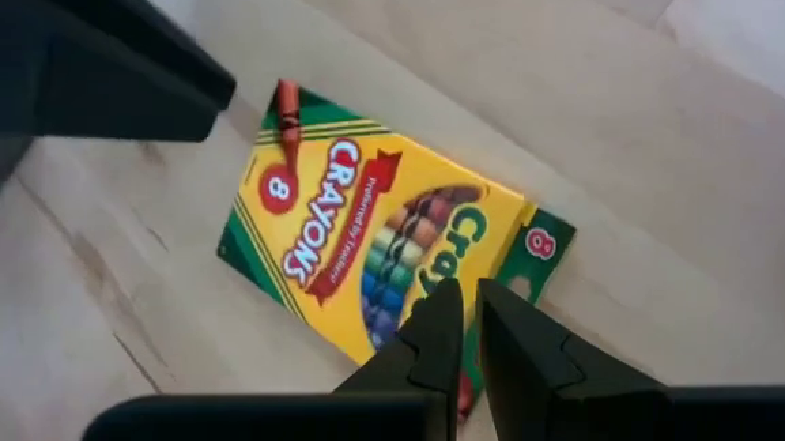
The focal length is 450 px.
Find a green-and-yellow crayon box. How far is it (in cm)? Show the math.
Location: (368, 221)
Opposite edges: (332, 342), (430, 151)
Size in pixels = √((430 − 332)² + (342 − 151)²) = 215 px
True size ≈ 6.8 cm
Depth = focal length × true size ÷ size in pixels = 450 × 6.8 ÷ 215 = 14.2 cm
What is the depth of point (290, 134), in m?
0.151
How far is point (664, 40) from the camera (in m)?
0.116
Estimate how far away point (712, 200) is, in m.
0.111
